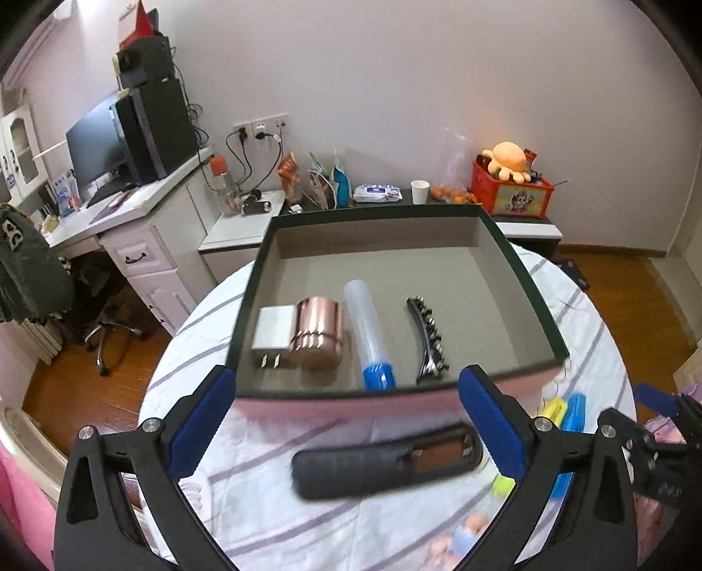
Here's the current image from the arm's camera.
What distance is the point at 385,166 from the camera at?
approx. 105.5 cm
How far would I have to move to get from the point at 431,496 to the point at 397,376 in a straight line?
approx. 11.2 cm
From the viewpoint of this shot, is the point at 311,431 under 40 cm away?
yes
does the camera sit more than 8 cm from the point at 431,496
yes
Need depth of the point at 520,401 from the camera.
approx. 19.4 cm
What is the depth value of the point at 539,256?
approx. 32.4 cm
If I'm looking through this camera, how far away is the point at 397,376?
approx. 22.9 cm
